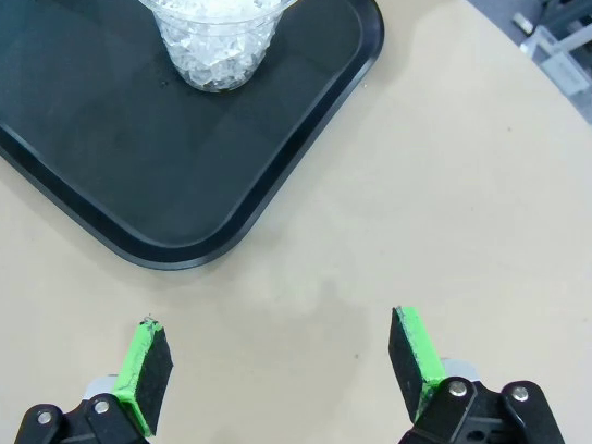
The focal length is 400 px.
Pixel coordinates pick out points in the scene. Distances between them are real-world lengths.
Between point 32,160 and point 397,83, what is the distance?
0.276 meters

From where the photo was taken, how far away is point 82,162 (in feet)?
0.767

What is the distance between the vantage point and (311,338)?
0.241 metres

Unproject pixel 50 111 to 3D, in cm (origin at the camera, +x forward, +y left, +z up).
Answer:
(23.8, 17.5, 8.1)

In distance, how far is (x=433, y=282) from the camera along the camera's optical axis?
0.265 m

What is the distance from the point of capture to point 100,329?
221 mm

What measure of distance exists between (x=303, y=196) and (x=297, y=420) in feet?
0.477

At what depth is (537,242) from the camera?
286 mm

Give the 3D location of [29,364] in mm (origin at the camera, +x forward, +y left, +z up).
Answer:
(208, 176, -92)

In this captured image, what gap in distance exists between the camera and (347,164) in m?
0.272

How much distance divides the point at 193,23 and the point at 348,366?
216 millimetres

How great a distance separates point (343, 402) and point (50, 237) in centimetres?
22.0

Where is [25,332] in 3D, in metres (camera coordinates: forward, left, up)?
(0.211, 0.179, -0.071)

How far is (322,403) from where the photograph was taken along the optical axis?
23.3cm

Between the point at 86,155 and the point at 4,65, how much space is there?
0.124m

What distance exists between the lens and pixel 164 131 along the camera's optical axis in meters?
0.246

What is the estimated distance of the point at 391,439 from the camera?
0.233 m

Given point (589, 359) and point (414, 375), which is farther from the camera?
point (589, 359)

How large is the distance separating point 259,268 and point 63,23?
25.1 centimetres

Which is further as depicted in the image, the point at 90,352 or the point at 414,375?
the point at 90,352

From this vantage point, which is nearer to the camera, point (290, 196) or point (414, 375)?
point (414, 375)
